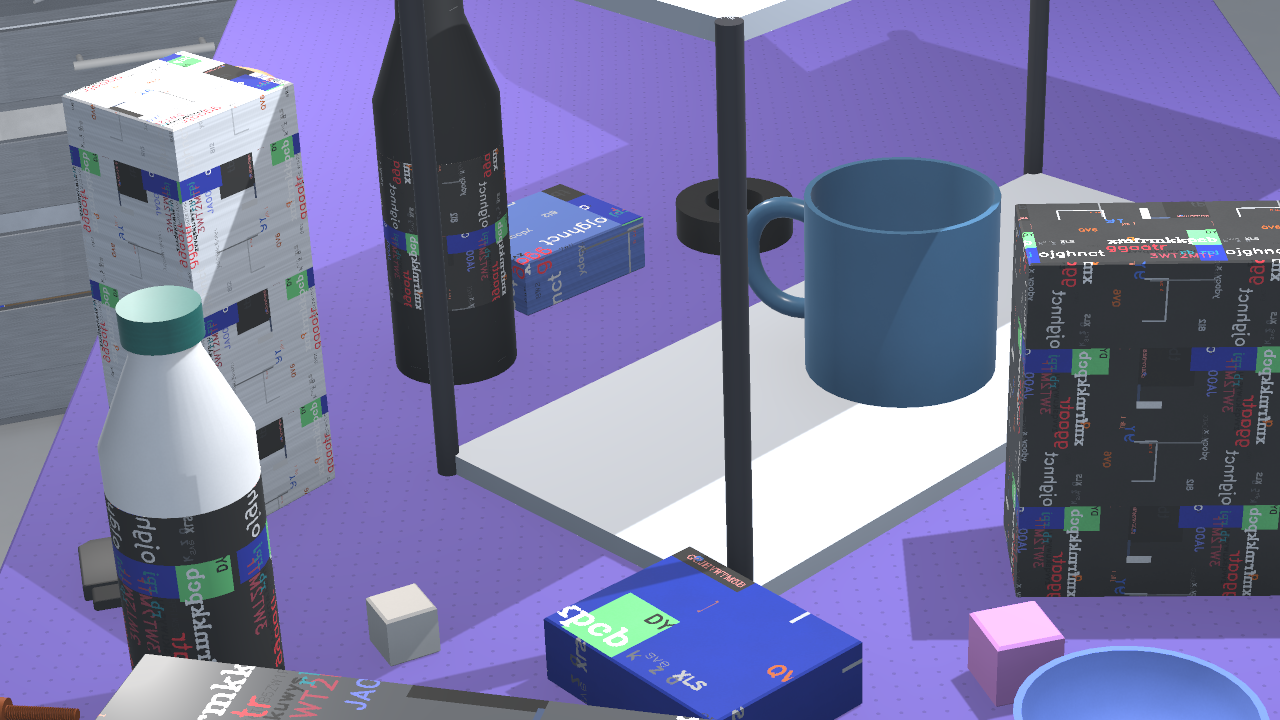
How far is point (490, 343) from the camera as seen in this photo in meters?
1.177

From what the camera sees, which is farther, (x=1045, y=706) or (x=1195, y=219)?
(x=1195, y=219)

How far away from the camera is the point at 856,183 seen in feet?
3.812

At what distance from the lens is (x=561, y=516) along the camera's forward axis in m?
1.054

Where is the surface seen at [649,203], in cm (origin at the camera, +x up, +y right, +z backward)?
(8.8, 0.5, -136.9)

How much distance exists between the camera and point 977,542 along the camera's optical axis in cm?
103.3

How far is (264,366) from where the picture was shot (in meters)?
1.047

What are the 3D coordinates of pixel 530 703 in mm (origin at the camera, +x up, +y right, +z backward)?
(-116, -37, -826)

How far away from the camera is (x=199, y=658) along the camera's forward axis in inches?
35.21

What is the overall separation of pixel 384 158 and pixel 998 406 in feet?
1.009

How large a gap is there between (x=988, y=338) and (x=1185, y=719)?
0.276 m

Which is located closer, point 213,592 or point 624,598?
point 213,592

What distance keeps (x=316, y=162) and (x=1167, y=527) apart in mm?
643

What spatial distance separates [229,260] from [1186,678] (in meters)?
0.421

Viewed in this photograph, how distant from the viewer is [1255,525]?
973mm

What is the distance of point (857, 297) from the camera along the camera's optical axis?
43.47 inches

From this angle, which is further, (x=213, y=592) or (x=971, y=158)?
(x=971, y=158)
